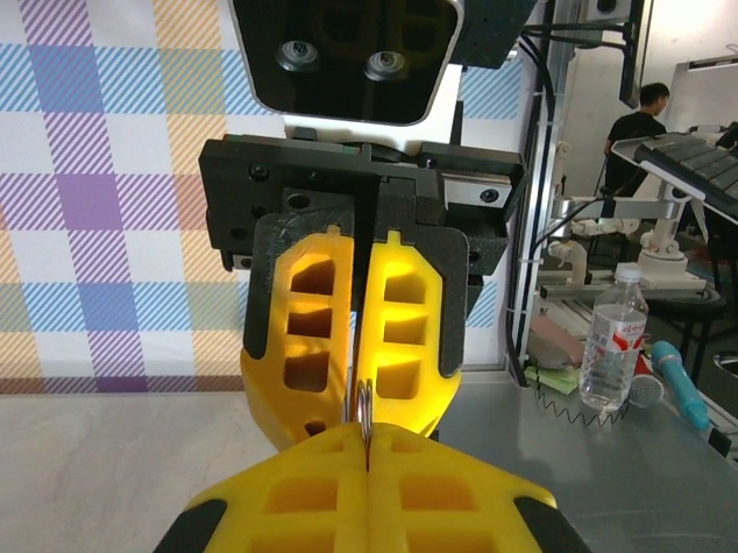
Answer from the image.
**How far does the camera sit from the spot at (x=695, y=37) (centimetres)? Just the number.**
389.3

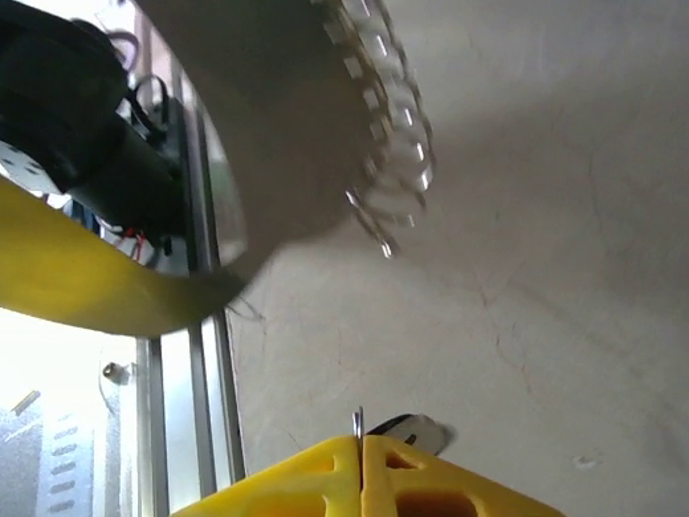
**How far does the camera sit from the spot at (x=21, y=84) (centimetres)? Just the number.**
27.2

